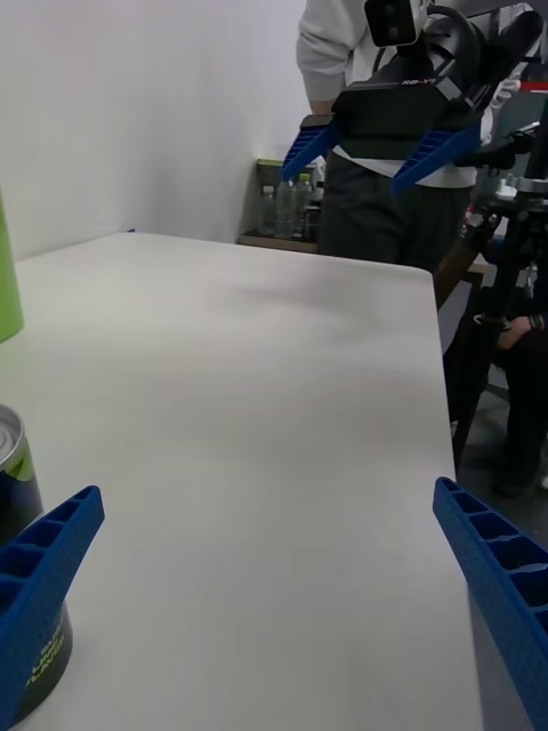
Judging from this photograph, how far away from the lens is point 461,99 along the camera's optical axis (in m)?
0.370

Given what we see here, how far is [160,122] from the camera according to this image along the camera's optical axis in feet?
3.081

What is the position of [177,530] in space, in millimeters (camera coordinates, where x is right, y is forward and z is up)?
(-49, 232, -84)

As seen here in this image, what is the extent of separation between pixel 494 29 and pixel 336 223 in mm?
640

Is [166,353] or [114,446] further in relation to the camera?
[166,353]

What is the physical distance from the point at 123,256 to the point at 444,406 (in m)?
0.562

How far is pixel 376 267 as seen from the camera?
753mm

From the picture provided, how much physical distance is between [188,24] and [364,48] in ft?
1.270

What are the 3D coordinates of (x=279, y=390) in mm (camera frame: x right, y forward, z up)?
(5, 370, -18)

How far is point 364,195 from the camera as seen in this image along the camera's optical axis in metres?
1.012

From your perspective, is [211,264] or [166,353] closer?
[166,353]

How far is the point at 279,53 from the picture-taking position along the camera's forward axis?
1.531 metres

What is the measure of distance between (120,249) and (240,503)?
624 mm

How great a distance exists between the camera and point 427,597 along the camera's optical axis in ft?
0.661

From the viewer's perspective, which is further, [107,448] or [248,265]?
[248,265]

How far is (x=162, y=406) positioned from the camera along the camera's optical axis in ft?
1.117

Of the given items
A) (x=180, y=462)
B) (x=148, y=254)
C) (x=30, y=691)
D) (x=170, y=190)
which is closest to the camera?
(x=30, y=691)

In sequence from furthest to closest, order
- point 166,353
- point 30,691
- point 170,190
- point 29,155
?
point 170,190, point 29,155, point 166,353, point 30,691

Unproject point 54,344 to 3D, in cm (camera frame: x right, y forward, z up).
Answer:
(-20.5, 42.0, 2.2)

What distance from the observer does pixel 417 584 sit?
0.681ft

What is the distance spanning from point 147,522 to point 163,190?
925 millimetres

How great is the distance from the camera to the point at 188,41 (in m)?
0.983

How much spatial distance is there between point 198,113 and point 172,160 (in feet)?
0.545
